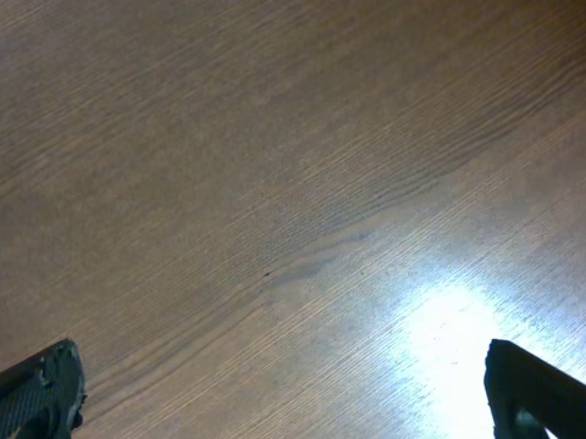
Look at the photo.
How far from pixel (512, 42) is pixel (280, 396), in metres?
0.37 m
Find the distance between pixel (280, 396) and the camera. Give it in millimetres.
309 mm
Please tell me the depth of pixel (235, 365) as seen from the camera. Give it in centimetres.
30 cm
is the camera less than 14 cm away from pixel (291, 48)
no
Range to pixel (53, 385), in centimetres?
8 cm
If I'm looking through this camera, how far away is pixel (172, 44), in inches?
12 in
